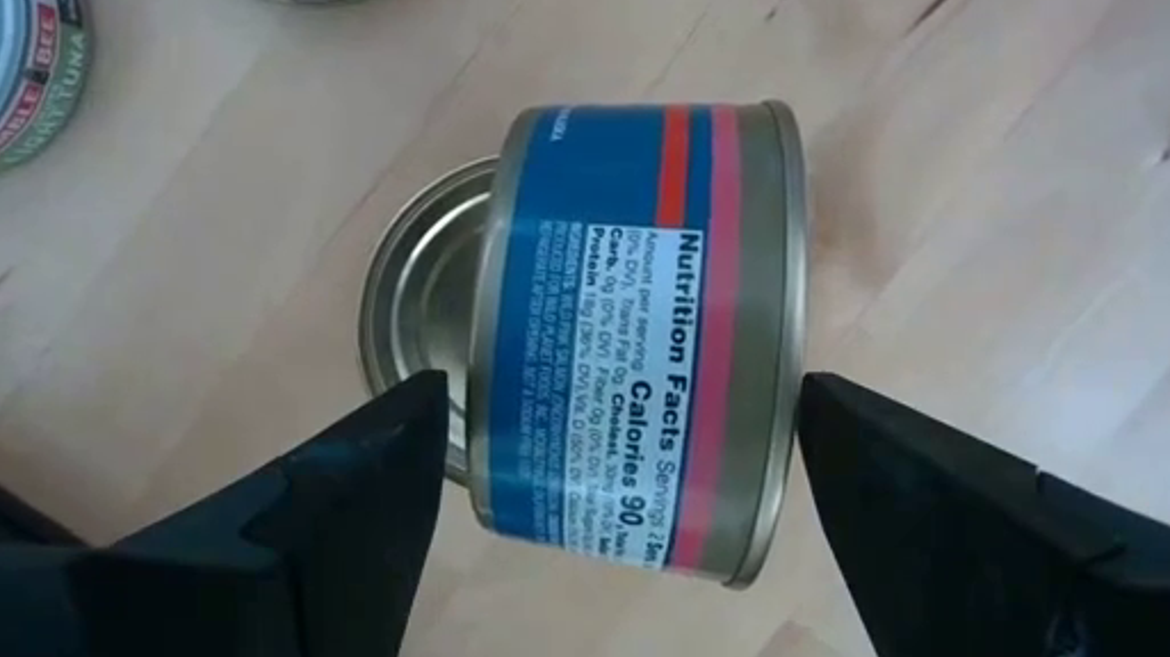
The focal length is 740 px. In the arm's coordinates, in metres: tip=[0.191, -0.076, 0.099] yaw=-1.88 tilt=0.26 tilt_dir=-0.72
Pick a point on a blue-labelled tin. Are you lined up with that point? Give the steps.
Blue-labelled tin: pixel (632, 377)
Going straight down, the gripper lands at: (603, 399)
Error right in the picture ≈ 0.002 m
Error up in the picture ≈ 0.006 m
Picture right, in the arm's axes = (cos(yaw), sin(yaw)) = (cos(-1.88), sin(-1.88)) = (-0.304, -0.953)
Picture up, in the arm's axes = (-sin(yaw), cos(yaw)) = (0.953, -0.304)
Move = error right · picture right + error up · picture up = 0.002 · (-0.304, -0.953) + 0.006 · (0.953, -0.304) = (0.005, -0.004) m
Target = tip + move = (0.191, -0.076) + (0.005, -0.004) = (0.196, -0.080) m
Length of the move = √(0.005² + (-0.004)²) = 0.006 m
Lined up (within 0.02 m)? 0.006 < 0.02, so yes
